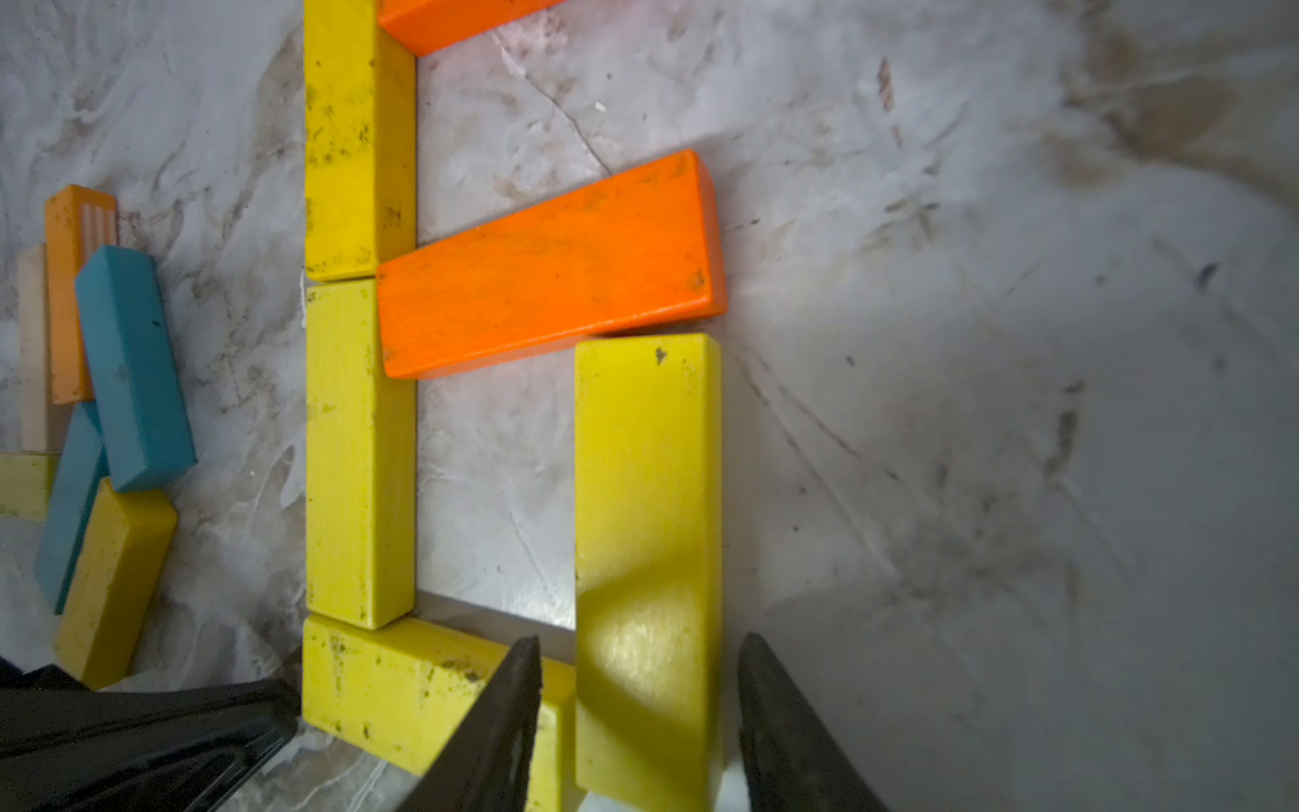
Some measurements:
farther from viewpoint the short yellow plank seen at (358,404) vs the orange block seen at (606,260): the short yellow plank
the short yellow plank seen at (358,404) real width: 0.031 m
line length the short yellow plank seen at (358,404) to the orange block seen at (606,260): 0.080 m
